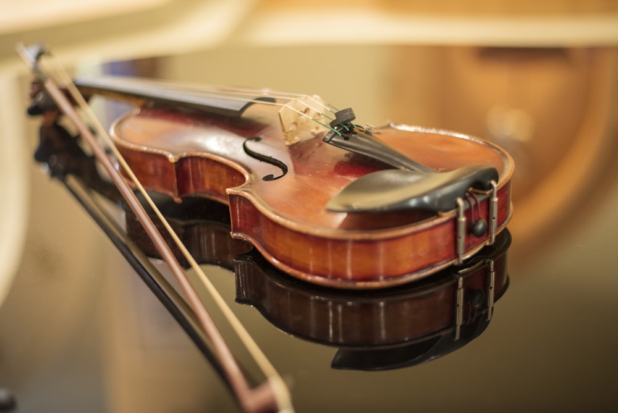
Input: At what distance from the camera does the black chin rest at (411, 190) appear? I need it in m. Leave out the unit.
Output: 0.615
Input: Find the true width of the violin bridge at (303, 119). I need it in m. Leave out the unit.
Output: 0.039
